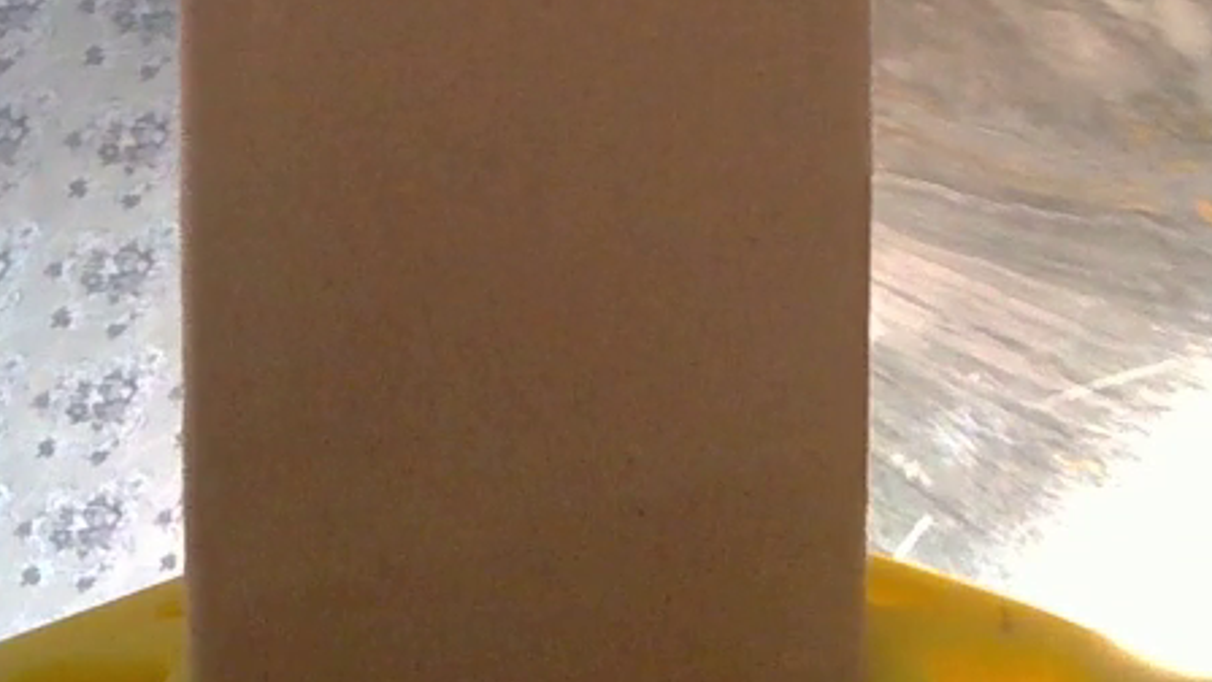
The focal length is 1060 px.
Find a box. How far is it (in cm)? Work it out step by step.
Pixel: (528, 358)
Opposite edges: (185, 347), (867, 347)
Span in pixels = 867 − 185 = 682 px
Real span ≈ 4.2 cm
Depth = focal length × real span / span in pixels = 1060 × 4.2 / 682 = 6.5 cm
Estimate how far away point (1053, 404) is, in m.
0.183
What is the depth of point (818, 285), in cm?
6.5
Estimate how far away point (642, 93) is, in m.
0.063
